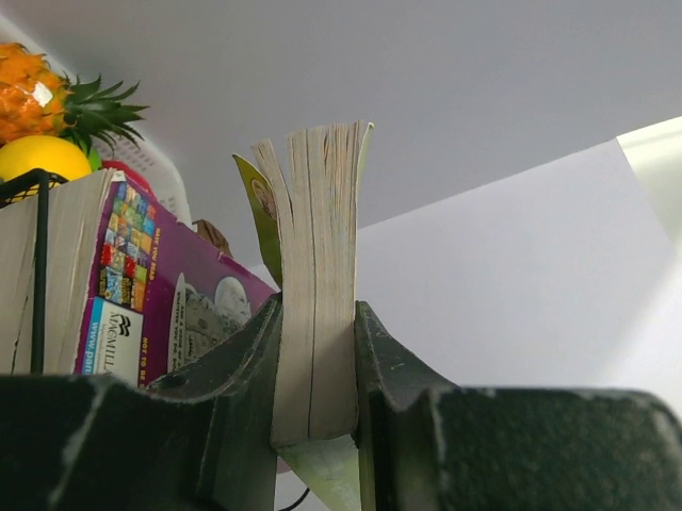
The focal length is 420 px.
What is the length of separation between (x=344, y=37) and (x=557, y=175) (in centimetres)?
57.3

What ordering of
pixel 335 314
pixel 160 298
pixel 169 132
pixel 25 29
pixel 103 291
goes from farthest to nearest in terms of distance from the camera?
pixel 169 132 → pixel 25 29 → pixel 160 298 → pixel 103 291 → pixel 335 314

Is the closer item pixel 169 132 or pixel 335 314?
pixel 335 314

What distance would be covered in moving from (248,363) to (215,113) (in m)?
0.522

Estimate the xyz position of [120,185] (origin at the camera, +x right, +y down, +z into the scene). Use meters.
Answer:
(-0.092, -0.030, 0.174)

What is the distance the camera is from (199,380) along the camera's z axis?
0.250ft

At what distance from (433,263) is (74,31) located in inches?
26.44

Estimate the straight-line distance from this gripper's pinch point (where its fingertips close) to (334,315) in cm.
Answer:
1.8

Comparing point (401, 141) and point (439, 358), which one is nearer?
point (401, 141)

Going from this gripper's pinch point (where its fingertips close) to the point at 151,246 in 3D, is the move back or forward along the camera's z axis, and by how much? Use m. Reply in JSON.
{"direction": "forward", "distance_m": 0.043}

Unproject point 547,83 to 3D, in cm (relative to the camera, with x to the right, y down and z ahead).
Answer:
(32.0, -26.9, 63.6)

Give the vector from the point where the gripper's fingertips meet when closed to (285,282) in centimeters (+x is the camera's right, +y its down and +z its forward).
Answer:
(-1.2, -1.0, -1.1)

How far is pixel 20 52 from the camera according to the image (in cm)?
36.3

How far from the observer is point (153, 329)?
0.605 ft

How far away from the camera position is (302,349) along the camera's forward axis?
127mm

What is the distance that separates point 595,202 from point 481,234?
0.737ft

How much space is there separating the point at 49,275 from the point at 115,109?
0.359 meters

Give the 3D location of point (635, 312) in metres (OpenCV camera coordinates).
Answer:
(0.526, 0.097, 0.733)

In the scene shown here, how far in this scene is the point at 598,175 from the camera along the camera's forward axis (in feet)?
2.695

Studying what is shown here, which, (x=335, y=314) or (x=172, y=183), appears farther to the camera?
(x=172, y=183)

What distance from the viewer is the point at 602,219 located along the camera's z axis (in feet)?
2.606

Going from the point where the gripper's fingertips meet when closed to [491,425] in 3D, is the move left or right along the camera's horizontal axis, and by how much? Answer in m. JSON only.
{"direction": "right", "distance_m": 0.018}

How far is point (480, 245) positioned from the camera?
2.737 feet

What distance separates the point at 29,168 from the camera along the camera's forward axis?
1.109ft

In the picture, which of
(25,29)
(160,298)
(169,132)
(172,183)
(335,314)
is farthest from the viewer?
(172,183)

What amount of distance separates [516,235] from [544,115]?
0.232 m

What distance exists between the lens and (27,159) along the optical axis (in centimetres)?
34.0
